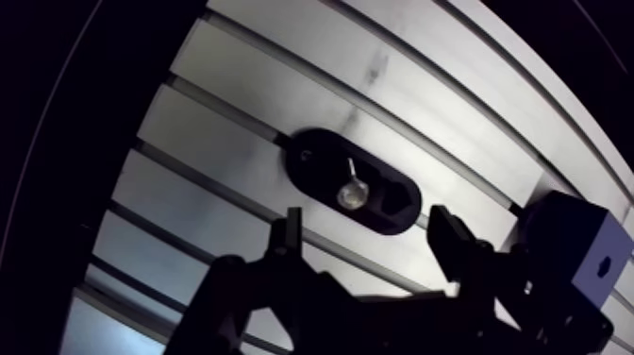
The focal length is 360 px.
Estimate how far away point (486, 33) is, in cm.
24.1
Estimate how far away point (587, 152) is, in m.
0.270
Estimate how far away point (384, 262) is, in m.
0.266
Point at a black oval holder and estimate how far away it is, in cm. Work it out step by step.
Location: (316, 160)
Edge pixels: (333, 209), (366, 151)
Size in the image = √((366 − 333)² + (209 − 151)²) = 67 px
True size ≈ 4.5 cm
Distance = focal length × true size ÷ size in the image = 360 × 4.5 ÷ 67 = 24.2 cm
